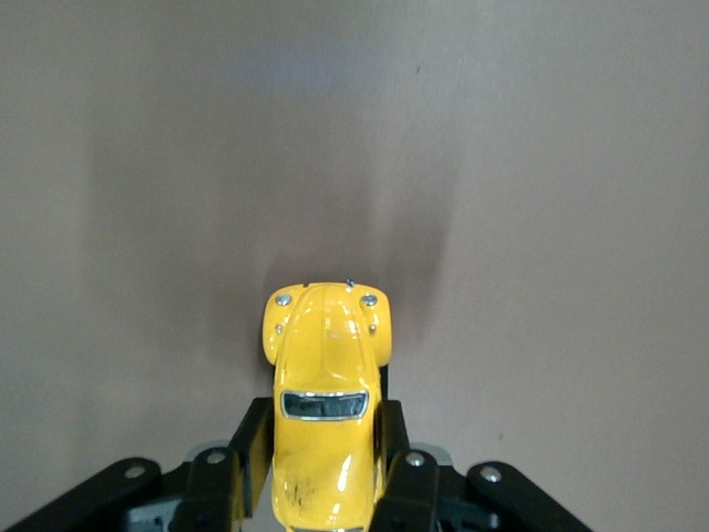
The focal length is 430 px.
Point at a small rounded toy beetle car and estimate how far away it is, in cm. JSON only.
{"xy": [325, 417], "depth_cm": 14.6}
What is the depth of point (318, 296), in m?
0.154
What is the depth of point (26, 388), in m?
0.171
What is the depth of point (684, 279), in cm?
17.4
